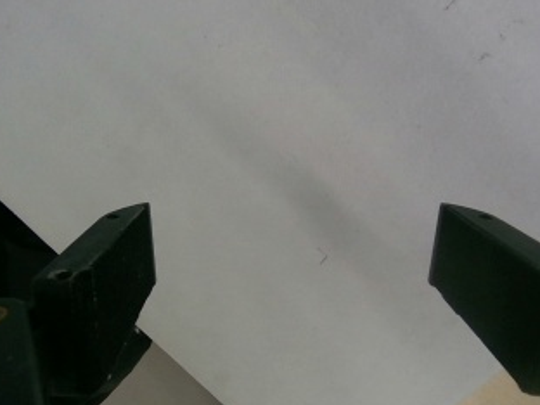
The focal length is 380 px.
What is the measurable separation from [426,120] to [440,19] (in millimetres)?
43

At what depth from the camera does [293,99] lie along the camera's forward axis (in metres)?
0.18

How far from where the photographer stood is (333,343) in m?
0.19

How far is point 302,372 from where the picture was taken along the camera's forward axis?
0.20 m

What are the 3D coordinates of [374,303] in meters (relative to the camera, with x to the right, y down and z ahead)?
(0.052, 0.051, 0.189)

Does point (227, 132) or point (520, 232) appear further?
point (227, 132)

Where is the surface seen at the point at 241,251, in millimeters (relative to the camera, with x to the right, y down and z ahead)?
(-15, 25, 192)

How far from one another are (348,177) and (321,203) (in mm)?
18

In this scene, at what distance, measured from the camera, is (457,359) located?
0.19 m

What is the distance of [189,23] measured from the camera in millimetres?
177

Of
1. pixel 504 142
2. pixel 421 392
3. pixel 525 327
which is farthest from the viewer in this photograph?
pixel 421 392

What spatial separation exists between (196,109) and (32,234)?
9.87 inches

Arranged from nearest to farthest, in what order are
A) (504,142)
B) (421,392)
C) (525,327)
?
(525,327) < (504,142) < (421,392)

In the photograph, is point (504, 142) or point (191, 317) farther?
point (191, 317)

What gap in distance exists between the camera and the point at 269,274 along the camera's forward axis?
19.2 cm

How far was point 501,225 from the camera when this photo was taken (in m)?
0.09

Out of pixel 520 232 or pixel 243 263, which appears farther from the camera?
pixel 243 263

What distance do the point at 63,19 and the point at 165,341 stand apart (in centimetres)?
17.5

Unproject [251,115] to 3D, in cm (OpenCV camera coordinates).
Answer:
(-0.9, -4.2, 18.1)

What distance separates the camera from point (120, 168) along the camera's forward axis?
192mm

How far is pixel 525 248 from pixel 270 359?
0.500 feet

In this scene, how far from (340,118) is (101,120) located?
12.0 centimetres

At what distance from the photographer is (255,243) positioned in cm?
19.1
